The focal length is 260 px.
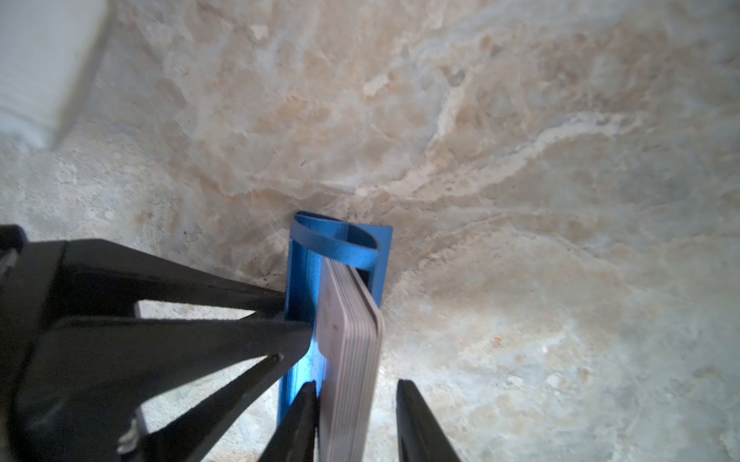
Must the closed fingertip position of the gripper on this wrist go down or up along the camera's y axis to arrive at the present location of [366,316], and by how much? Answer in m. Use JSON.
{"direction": "up", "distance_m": 0.034}

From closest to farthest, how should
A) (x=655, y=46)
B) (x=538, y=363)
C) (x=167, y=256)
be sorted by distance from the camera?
(x=655, y=46)
(x=538, y=363)
(x=167, y=256)

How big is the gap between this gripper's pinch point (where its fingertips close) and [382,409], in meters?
0.057

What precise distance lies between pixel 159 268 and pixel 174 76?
0.087 metres

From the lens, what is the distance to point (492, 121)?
10.3 centimetres

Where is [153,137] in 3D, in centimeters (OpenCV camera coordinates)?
(-10.3, -5.3, 13.1)

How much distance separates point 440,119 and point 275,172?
0.077 m

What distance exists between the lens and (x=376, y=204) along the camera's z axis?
4.66 inches

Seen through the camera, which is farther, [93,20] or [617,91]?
[93,20]

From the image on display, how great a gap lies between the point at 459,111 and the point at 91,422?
141 millimetres

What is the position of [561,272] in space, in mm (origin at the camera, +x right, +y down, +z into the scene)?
(87, 9, 110)

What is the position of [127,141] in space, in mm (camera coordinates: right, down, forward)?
(-118, -53, 134)

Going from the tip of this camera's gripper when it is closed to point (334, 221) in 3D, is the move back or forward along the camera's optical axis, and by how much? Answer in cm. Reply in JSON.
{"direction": "forward", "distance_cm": 1.8}

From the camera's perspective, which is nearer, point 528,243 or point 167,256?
point 528,243

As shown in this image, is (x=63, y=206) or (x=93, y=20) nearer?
(x=93, y=20)

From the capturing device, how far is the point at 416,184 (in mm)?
113

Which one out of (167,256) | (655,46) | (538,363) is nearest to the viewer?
(655,46)

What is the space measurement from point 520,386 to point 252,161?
16.4 centimetres

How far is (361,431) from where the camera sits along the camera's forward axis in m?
0.074

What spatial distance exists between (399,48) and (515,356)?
5.35 inches

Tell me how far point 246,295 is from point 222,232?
41 mm

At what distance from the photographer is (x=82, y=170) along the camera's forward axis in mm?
143

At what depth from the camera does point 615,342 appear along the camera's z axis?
11.2cm

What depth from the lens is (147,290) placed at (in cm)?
9.5

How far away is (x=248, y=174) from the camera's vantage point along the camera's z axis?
126 millimetres

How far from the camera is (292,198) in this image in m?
0.125

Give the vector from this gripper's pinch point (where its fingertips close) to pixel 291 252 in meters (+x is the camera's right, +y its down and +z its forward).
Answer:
(-0.027, -0.049, 0.017)
